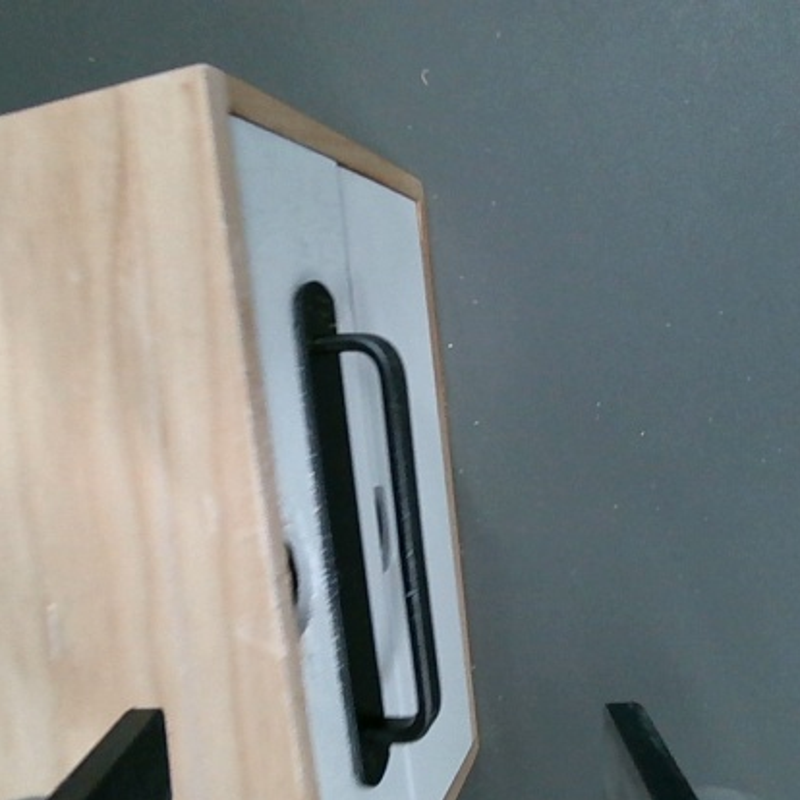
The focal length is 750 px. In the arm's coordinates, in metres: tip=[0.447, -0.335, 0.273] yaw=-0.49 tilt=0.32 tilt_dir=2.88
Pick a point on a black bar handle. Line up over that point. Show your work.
Black bar handle: pixel (397, 406)
Going straight down, the gripper lands at: (569, 503)
Offset right in the picture: about -0.043 m
Offset up in the picture: about 0.068 m
Picture right, in the arm's axes = (cos(yaw), sin(yaw)) = (cos(-0.49), sin(-0.49)) = (0.882, -0.471)
Picture up, in the arm's axes = (-sin(yaw), cos(yaw)) = (0.471, 0.882)
Move = offset right * picture right + offset up * picture up = -0.043 * (0.882, -0.471) + 0.068 * (0.471, 0.882) = (-0.006, 0.080) m
Goal = tip + move = (0.447, -0.335) + (-0.006, 0.080) = (0.441, -0.255) m
Length of the move = sqrt((-0.006)^2 + 0.080^2) = 0.080 m
Already lined up (within 0.02 m)? 0.080 >= 0.02, so no
